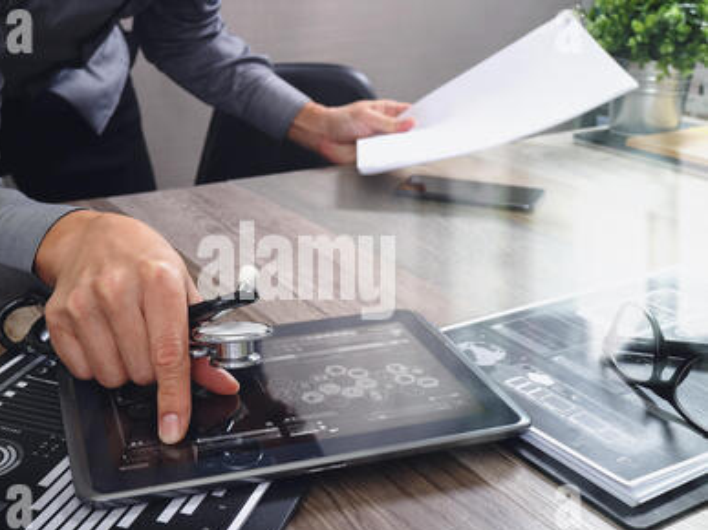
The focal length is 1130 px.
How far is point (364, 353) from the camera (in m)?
0.725
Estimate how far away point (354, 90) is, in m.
1.465
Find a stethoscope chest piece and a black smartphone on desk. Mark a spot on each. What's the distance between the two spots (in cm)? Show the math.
Stethoscope chest piece: pixel (229, 342), depth ~ 64.7 cm
Black smartphone on desk: pixel (471, 192), depth ~ 107.4 cm
Offset across the image ~ 24.0 cm
Depth offset = 107.4 - 64.7 = 42.7 cm
Distance = sqrt(offset across the image**2 + depth offset**2) = sqrt(24.0**2 + 42.7**2) = 49.0 cm
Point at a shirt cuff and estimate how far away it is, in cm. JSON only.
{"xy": [17, 247], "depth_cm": 79.9}
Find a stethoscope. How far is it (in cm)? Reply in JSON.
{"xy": [202, 328], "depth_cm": 65.7}
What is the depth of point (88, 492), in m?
0.601
